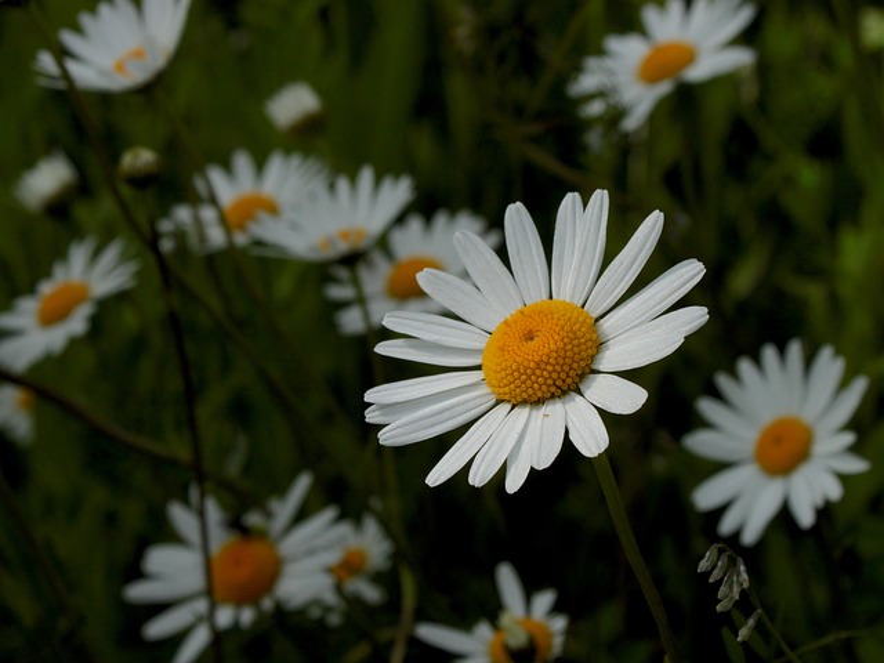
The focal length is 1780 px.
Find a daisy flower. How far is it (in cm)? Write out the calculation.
Position in the image: (533, 343)
Edges: (381, 442), (694, 260)
Span in pixels = √((694 − 381)² + (442 − 260)²) = 362 px
Real span ≈ 4.8 cm
Depth = focal length × real span ÷ span in pixels = 1780 × 4.8 ÷ 362 = 23.6 cm
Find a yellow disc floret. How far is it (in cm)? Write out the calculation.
Position in the image: (540, 351)
Edges: (488, 386), (591, 318)
Span in pixels = √((591 − 488)² + (386 − 318)²) = 123 px
Real span ≈ 1.6 cm
Depth = focal length × real span ÷ span in pixels = 1780 × 1.6 ÷ 123 = 23.2 cm
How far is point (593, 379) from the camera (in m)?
0.229
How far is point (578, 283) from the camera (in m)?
0.240
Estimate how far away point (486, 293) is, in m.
0.249
